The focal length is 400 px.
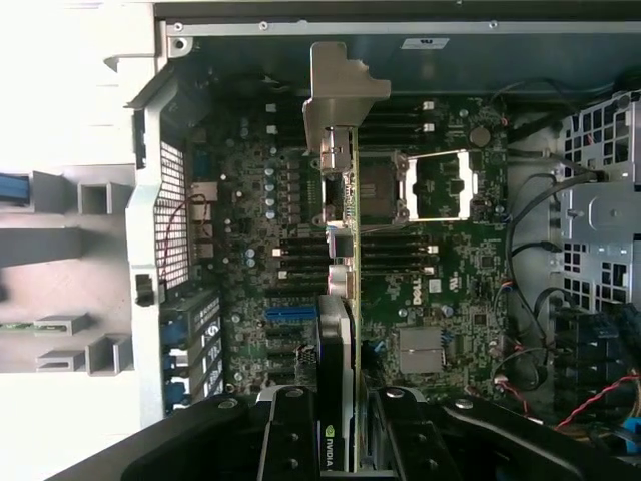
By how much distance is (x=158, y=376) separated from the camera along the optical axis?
0.238 meters

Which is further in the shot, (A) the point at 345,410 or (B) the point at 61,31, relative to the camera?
(B) the point at 61,31

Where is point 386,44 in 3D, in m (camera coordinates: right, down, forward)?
(0.046, -0.140, 0.273)

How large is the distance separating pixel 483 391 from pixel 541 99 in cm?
29.8

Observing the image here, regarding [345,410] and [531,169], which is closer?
[345,410]

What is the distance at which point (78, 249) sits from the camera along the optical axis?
394 mm

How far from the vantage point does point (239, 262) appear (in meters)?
0.386

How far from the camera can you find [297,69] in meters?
0.313

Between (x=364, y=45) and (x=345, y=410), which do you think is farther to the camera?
(x=364, y=45)

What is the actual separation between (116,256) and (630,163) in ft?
1.551

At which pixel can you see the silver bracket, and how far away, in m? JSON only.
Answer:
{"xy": [341, 90], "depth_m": 0.130}

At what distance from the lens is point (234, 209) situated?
38.2cm

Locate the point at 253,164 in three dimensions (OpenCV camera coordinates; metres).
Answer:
(-0.063, -0.077, 0.381)

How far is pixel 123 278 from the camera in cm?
40.0

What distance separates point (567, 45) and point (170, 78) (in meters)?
0.264

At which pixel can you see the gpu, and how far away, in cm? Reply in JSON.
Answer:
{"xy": [334, 341], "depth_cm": 13.6}

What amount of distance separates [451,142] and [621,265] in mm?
181

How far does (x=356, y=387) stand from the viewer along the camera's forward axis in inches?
5.29

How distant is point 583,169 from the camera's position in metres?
0.368
